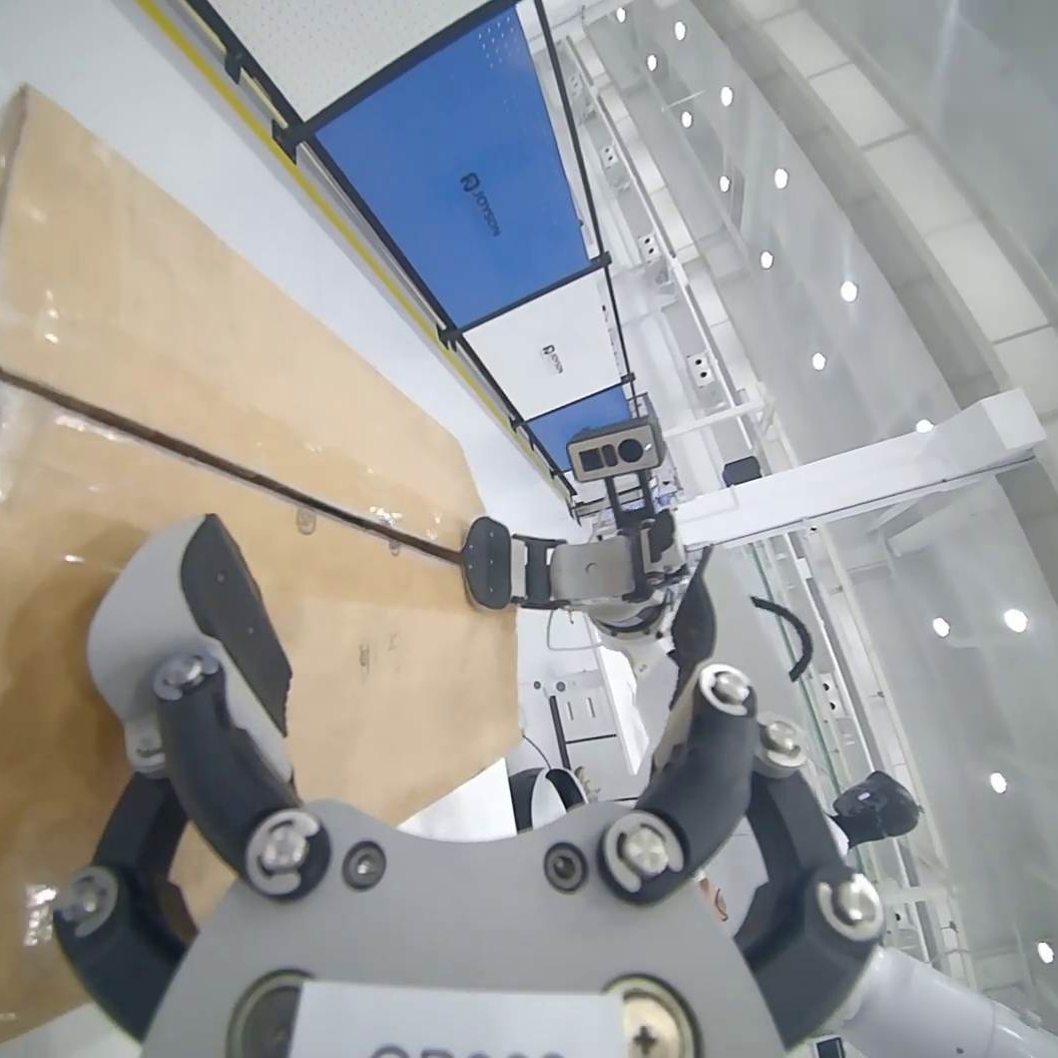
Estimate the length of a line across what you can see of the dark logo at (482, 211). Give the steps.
Real span: about 34.6 cm
Endpoints: (466, 173), (493, 236)
Apparent span = sqrt((493 - 466)^2 + (236 - 173)^2) = 69 px
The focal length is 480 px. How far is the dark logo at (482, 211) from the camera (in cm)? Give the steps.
Distance from the camera = focal length * real span / apparent span = 480 * 34.6 / 69 = 240.7 cm
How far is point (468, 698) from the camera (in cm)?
28.9
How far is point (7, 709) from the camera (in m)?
0.088
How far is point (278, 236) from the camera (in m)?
1.762
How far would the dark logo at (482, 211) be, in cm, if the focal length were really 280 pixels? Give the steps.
Distance from the camera = focal length * real span / apparent span = 280 * 34.6 / 69 = 140.4 cm
